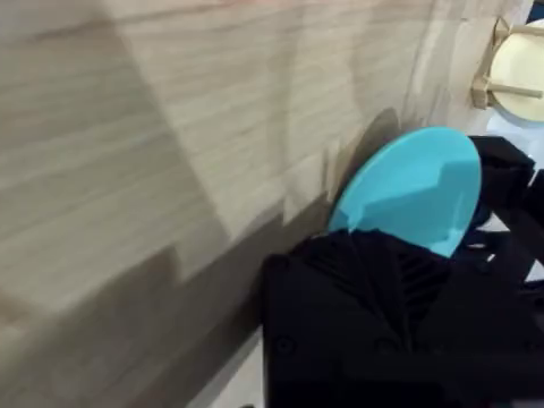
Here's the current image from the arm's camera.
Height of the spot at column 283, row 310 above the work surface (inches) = 1
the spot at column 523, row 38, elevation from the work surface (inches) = 1
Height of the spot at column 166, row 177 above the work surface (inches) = 0
